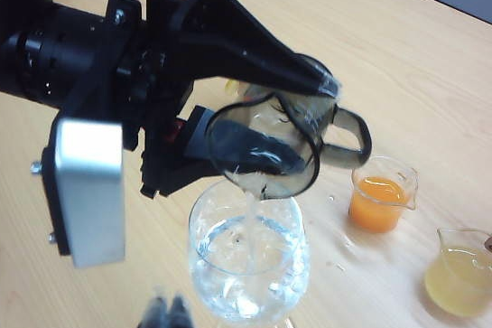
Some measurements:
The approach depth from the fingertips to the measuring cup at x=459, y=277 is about 179 mm.
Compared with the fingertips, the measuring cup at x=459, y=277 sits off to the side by 215 mm right.
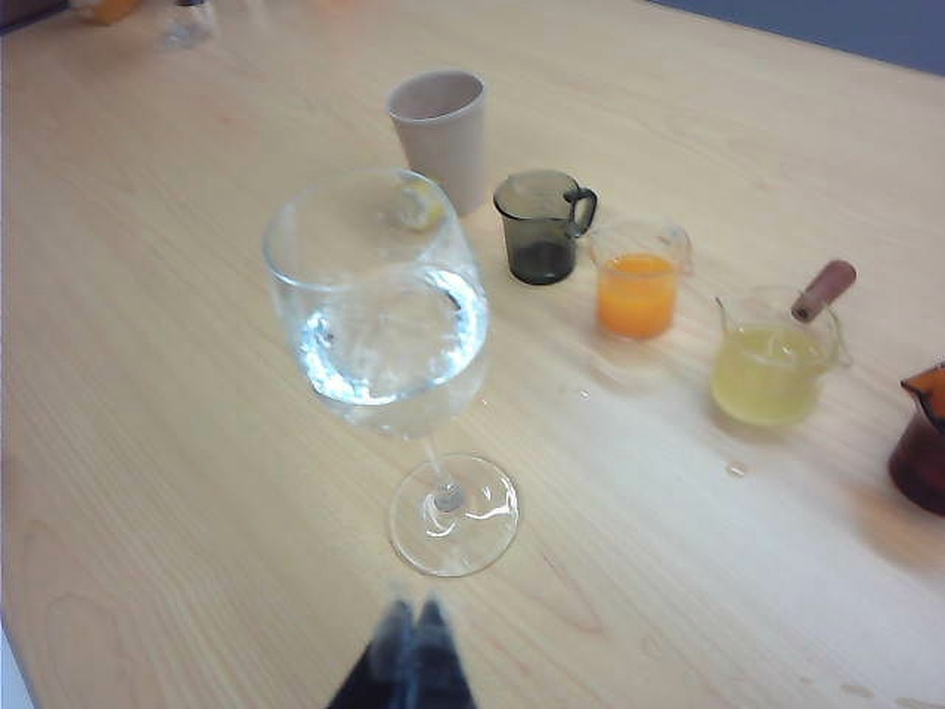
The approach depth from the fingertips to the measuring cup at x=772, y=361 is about 249 mm.
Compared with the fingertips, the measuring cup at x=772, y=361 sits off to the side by 161 mm right.
